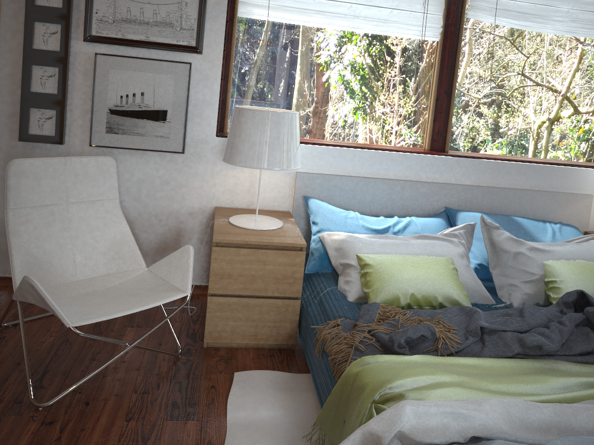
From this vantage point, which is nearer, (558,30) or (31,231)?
(31,231)

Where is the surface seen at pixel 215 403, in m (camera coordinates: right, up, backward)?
(-0.31, -0.67, -2.10)

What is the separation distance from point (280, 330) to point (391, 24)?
1805mm

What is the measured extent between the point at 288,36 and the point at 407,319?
1.72 m

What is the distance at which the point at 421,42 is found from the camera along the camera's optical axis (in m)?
3.01

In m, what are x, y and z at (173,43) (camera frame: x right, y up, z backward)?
(-0.67, 0.96, -2.66)

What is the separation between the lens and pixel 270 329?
250 centimetres

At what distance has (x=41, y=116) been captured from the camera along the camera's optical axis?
2.67m

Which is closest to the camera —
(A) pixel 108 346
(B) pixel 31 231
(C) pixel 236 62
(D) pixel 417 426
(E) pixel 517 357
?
(D) pixel 417 426

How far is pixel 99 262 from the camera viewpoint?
2432 mm

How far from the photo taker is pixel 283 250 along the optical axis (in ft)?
7.92

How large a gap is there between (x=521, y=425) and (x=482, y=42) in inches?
90.7

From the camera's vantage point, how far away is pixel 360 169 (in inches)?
119

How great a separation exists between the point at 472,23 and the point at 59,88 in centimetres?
242

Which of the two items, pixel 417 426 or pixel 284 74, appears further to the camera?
pixel 284 74

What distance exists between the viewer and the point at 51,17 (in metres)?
2.52

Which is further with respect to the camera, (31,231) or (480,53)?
(480,53)

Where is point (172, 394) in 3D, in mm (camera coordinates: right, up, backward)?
(-481, -650, -2131)

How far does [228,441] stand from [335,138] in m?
1.78

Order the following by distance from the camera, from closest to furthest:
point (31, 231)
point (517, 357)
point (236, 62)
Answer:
point (517, 357) < point (31, 231) < point (236, 62)

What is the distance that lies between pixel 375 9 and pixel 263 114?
1084mm

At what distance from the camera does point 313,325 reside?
2.33 metres

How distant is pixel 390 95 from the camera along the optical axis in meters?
3.07
